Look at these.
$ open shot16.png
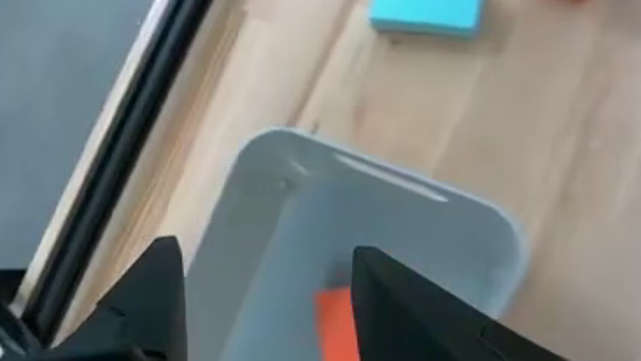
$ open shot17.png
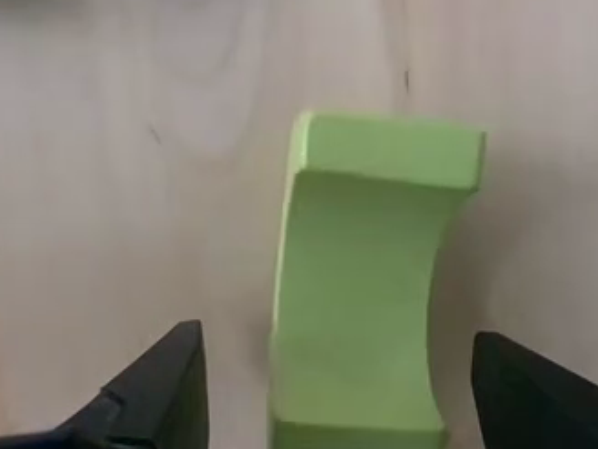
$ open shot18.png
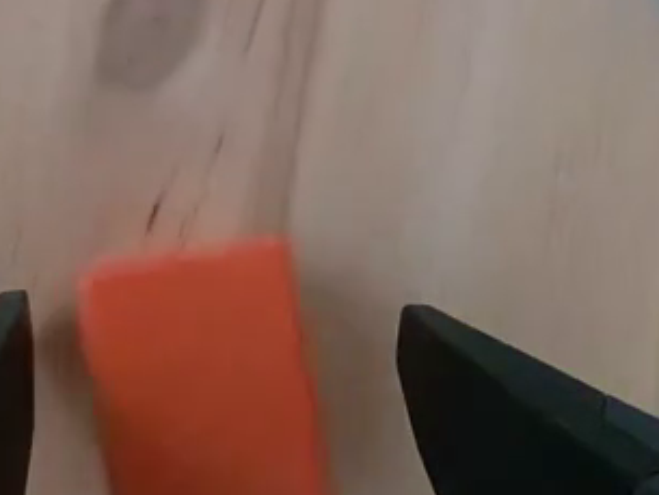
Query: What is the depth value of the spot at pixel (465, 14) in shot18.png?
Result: 13.3 cm
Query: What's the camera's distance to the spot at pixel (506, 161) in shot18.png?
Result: 13.4 cm
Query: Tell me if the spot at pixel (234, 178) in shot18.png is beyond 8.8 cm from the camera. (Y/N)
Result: Y
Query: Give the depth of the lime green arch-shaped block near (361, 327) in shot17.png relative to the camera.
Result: 10.2 cm
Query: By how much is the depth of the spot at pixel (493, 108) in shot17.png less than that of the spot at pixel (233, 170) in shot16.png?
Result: 16.1 cm
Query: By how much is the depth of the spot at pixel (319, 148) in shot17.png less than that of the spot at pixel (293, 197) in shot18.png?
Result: 3.1 cm
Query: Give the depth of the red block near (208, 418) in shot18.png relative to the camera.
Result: 9.5 cm
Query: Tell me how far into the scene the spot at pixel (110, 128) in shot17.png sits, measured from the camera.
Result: 11.2 cm
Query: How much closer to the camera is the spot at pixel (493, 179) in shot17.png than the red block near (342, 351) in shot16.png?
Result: 18.0 cm
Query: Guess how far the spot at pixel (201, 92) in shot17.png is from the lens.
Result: 11.2 cm
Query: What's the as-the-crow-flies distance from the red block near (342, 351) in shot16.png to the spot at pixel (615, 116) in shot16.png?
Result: 18.9 cm
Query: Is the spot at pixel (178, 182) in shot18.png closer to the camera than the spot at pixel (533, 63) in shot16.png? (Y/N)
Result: Y
